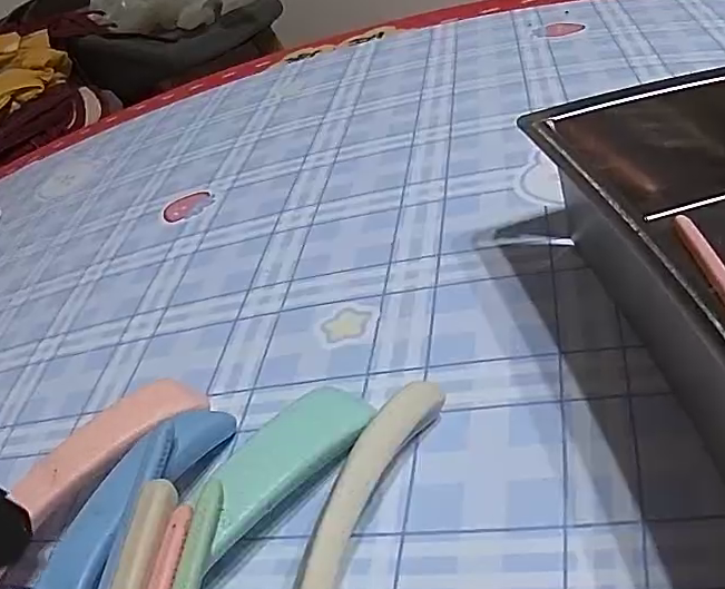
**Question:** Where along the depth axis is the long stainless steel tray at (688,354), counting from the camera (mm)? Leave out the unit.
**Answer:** 125

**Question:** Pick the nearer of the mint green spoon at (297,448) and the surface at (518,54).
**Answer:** mint green spoon at (297,448)

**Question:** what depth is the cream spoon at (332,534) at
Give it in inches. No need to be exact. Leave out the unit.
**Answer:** 5

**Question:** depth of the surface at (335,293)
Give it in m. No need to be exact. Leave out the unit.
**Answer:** 0.22

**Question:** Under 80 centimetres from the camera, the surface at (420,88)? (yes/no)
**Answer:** yes

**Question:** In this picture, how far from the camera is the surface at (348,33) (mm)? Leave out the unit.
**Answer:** 479

